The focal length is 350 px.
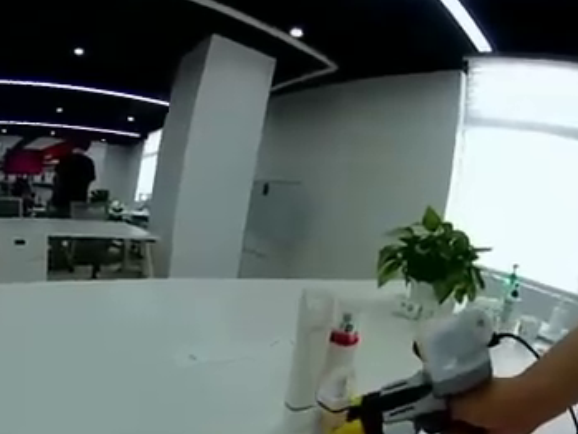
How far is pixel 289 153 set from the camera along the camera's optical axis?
3.920 meters

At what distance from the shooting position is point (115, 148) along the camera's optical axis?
5435 mm

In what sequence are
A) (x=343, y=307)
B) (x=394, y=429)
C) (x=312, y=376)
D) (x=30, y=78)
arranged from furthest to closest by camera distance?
(x=30, y=78) → (x=343, y=307) → (x=312, y=376) → (x=394, y=429)

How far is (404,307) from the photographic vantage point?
1.099m

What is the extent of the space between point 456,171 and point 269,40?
80.20 inches

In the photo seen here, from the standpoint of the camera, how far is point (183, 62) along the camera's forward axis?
311.6 cm

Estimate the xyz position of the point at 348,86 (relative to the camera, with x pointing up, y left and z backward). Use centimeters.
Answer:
(137.8, -60.3, -345.1)

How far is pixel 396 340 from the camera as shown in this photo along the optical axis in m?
0.831

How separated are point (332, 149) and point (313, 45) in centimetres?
108.1

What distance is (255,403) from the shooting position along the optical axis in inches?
17.05

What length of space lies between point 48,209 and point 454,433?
440.8 cm

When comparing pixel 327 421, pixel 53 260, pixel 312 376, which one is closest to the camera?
pixel 327 421

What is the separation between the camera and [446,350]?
0.900 feet

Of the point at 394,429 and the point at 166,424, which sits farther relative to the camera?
the point at 166,424

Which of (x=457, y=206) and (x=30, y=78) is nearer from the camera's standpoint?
(x=457, y=206)

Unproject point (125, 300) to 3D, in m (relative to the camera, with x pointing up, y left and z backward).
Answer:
(-0.195, 0.416, -0.798)

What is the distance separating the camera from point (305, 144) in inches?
147.84

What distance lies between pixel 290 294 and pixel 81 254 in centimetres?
270.4

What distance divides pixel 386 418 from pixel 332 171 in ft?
10.620

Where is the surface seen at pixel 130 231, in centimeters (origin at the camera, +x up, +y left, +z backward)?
(-6.7, 126.3, -259.8)

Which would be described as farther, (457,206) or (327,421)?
(457,206)

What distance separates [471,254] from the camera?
3.547ft

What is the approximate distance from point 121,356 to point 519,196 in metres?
2.633
